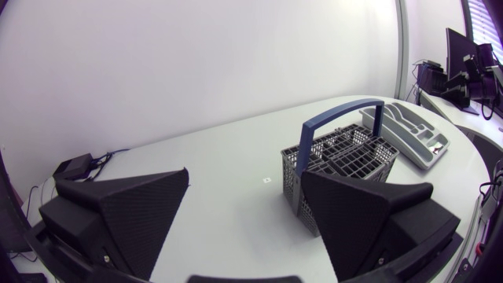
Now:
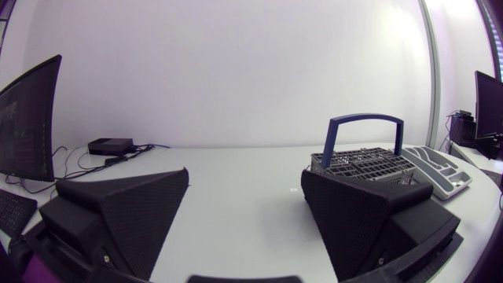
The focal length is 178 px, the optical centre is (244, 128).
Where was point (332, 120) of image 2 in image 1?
[305, 126]
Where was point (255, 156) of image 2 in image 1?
[218, 138]
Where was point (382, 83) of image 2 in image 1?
[344, 36]
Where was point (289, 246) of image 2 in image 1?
[277, 254]
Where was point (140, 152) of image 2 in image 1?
[102, 165]
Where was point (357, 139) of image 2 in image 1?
[321, 96]
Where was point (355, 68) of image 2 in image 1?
[313, 23]
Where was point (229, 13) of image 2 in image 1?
out of view
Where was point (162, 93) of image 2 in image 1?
[104, 95]
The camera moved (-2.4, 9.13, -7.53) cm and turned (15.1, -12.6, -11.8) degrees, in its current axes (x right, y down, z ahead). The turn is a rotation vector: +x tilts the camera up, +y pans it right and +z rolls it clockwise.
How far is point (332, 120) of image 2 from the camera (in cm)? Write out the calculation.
Match in image 1: (305, 126)
Lens distortion: too large to triangulate
Estimated depth ≈ 27.8 cm
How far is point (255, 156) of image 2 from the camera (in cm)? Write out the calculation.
Match in image 1: (218, 138)
Lens distortion: small
Without the rotation = (218, 138) rotated by (-15.1, 12.6, 11.8) degrees = (250, 185)
Shift in y = 185 - 156 = 29 px
Pixels from centre = 185 - 128 = 57 px
Depth = (focal length × move down - pixels from centre × move ahead) / shift = (178 × 9.13 - 57 × (-7.53)) / 29 = (1625.14 - (-429.21)) / 29 = 2054.35 / 29 = 70.8 cm
